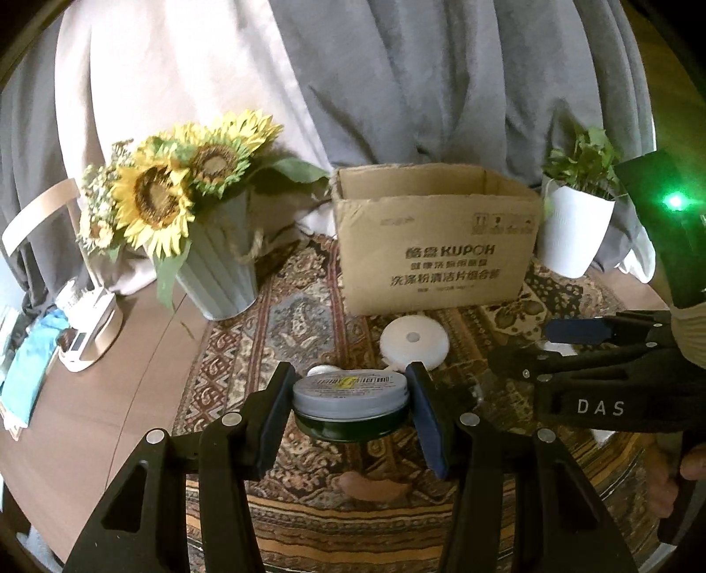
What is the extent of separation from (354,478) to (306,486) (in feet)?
0.127

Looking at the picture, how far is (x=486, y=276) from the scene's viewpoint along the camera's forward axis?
284mm

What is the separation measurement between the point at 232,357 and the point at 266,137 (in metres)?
0.269

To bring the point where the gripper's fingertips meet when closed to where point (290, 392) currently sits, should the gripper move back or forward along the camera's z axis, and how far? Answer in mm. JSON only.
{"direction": "back", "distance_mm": 30}

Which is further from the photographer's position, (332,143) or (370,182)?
(332,143)

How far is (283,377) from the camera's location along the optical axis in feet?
0.328

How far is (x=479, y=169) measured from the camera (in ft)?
1.083

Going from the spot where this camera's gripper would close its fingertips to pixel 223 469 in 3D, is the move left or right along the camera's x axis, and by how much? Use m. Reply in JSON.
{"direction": "left", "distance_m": 0.031}

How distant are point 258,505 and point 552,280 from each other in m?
0.468

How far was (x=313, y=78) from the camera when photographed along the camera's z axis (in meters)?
0.320

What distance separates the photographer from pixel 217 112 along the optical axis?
299mm

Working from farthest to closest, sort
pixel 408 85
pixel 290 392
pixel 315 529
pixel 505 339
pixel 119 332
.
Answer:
pixel 119 332
pixel 408 85
pixel 505 339
pixel 315 529
pixel 290 392

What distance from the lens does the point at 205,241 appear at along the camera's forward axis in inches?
10.20

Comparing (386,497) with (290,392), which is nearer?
(290,392)

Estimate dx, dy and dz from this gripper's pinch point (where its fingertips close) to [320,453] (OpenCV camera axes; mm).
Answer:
(-24, 95, 70)

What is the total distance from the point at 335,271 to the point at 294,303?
84mm

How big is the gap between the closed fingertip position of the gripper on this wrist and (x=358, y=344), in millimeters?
164

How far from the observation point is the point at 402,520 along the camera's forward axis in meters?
0.148

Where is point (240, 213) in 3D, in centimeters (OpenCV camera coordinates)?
(-12.5, -9.8, 28.2)

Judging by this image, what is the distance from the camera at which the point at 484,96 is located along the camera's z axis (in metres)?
0.269

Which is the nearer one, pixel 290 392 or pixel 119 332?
pixel 290 392

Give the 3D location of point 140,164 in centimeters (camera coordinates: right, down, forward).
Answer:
(-17.7, -11.4, 15.8)

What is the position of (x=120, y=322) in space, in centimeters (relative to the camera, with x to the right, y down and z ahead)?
(-41.2, 4.3, 35.7)

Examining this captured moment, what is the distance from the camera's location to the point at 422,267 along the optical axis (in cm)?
27.5

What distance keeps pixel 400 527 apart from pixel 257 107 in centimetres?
49.3

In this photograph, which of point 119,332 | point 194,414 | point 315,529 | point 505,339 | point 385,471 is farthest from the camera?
point 119,332

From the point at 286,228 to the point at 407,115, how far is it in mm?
281
